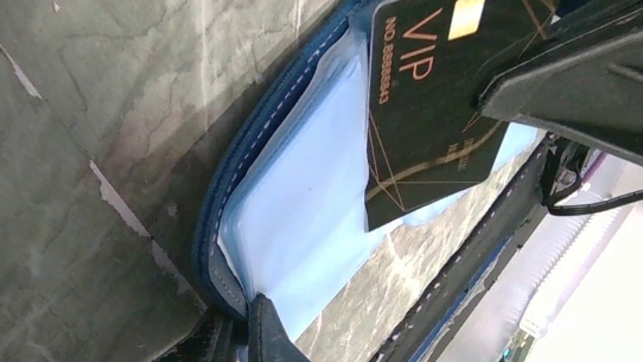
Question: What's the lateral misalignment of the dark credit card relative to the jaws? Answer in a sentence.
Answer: I'd say 0.054 meters to the right.

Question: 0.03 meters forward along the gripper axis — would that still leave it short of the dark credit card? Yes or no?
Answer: Yes

